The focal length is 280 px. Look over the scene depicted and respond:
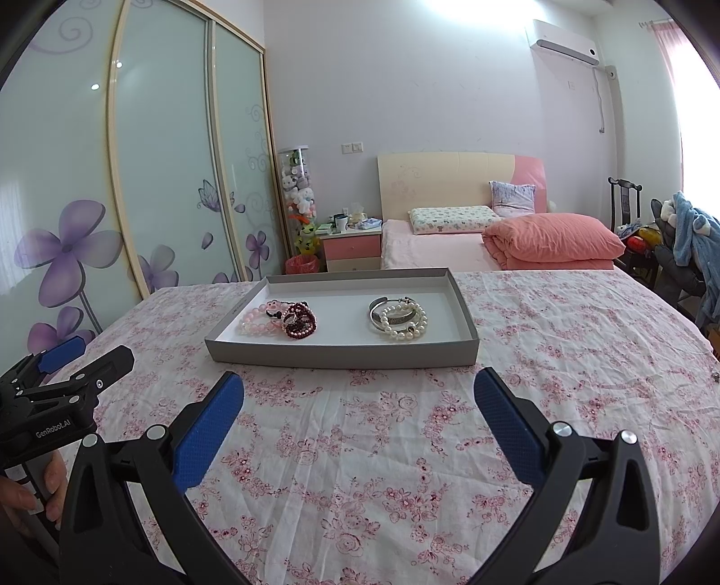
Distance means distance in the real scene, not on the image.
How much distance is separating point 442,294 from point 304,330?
8.68 inches

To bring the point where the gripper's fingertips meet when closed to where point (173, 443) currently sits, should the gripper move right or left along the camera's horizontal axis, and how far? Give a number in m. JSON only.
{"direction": "left", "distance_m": 0.054}

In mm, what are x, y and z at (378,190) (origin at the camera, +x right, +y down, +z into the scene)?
(161, -850, 2219)

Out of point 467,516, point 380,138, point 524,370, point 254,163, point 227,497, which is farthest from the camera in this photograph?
point 380,138

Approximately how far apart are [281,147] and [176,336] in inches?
87.05

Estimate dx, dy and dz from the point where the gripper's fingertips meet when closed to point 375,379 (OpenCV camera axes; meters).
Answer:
(0.016, 0.054, 0.150)

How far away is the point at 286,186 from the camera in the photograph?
2.058 m

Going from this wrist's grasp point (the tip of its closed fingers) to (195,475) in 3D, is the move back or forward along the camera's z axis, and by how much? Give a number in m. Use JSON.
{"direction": "back", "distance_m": 0.070}

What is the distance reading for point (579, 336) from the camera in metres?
0.279

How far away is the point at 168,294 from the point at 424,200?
1.994 meters

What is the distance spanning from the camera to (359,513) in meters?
0.149

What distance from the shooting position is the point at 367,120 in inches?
77.57

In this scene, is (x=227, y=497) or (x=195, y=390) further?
(x=195, y=390)

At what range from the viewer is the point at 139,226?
86.2 centimetres

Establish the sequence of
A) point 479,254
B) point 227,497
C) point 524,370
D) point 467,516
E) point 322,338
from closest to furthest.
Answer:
point 467,516 < point 227,497 < point 524,370 < point 322,338 < point 479,254

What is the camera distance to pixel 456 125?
1906mm

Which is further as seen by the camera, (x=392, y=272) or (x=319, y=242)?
(x=319, y=242)

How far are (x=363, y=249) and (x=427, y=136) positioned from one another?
1100mm

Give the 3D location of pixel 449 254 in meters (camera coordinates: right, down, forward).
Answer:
(0.493, -0.206, 1.461)

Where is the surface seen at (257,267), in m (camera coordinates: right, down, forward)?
(-0.735, -0.174, 1.902)

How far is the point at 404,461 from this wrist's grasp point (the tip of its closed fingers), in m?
0.117

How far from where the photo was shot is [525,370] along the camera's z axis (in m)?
0.253

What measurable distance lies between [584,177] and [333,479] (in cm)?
305.9

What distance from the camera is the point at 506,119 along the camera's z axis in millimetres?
1805

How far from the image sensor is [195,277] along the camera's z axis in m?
1.260

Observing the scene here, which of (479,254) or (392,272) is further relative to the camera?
(479,254)

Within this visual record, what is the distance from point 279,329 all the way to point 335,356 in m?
0.131
